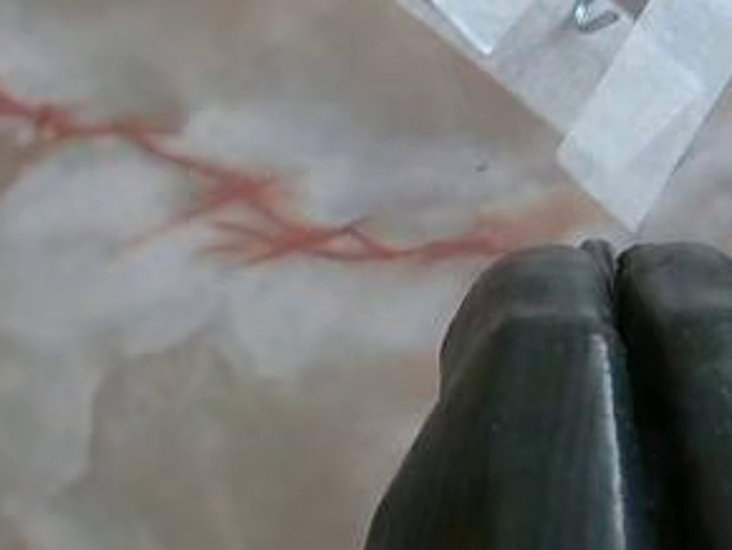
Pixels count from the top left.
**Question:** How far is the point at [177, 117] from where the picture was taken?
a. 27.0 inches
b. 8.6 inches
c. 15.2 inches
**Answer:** b

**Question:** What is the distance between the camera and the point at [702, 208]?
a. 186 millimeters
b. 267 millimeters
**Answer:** b

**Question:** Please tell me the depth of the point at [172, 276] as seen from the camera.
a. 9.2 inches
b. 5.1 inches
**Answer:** a

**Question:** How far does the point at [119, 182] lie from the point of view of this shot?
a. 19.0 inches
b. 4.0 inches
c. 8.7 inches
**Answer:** c

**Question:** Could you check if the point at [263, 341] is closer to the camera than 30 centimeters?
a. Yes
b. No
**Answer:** a

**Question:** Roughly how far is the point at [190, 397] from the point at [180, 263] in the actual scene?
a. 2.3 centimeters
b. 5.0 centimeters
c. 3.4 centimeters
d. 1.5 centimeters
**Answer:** c

